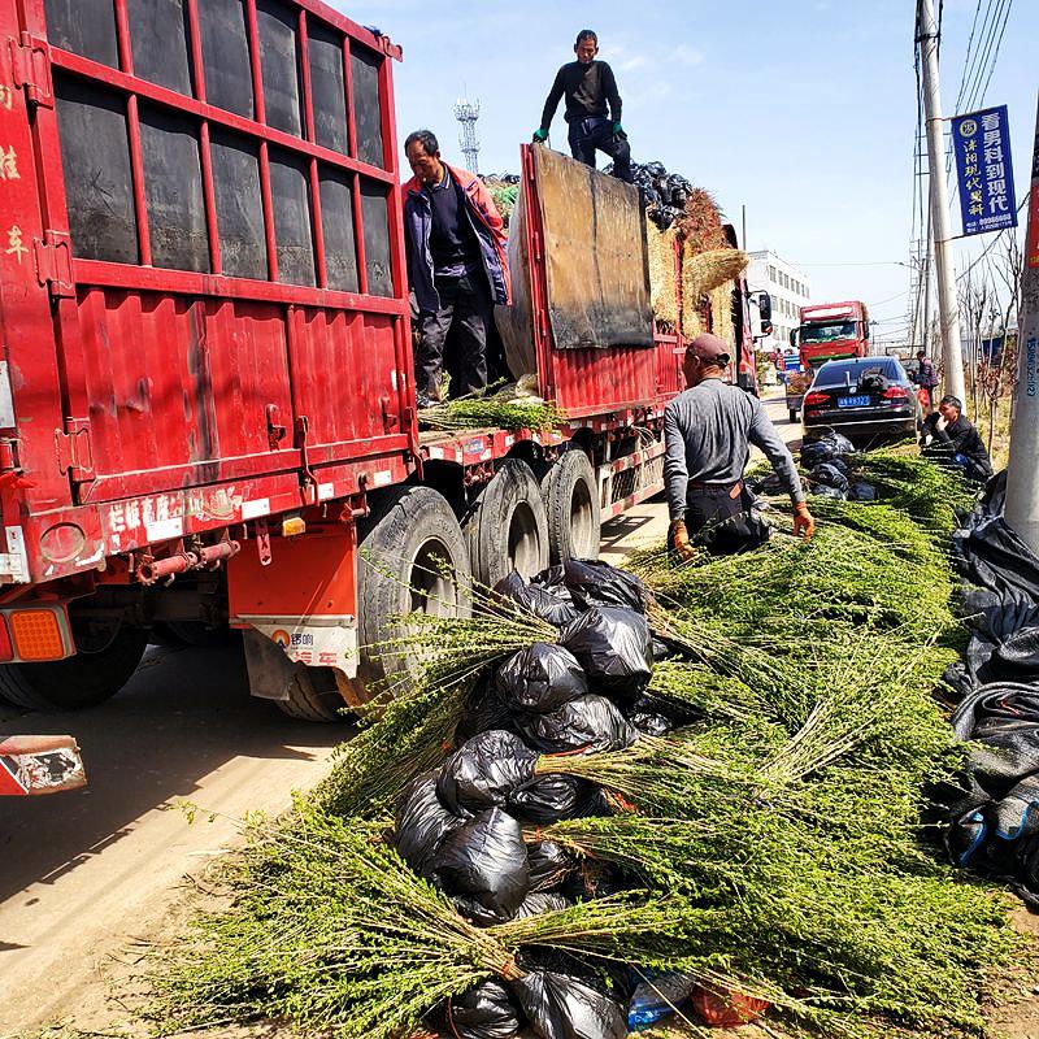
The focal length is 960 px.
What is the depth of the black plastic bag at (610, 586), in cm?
410.2
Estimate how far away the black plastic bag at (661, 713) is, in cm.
362.7
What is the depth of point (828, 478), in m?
8.750
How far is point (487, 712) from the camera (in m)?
3.617
